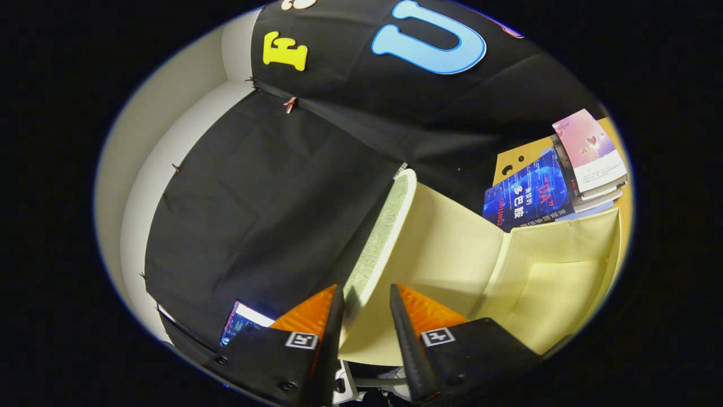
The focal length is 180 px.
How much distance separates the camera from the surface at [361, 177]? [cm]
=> 84.8 cm.
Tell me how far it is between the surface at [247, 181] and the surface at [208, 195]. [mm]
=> 264 mm.
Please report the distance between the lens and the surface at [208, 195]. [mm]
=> 702 mm.
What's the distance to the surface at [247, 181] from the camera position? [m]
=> 0.765 m.
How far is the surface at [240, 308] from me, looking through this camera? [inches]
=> 21.3 in.
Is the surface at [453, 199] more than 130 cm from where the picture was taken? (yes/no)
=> No.
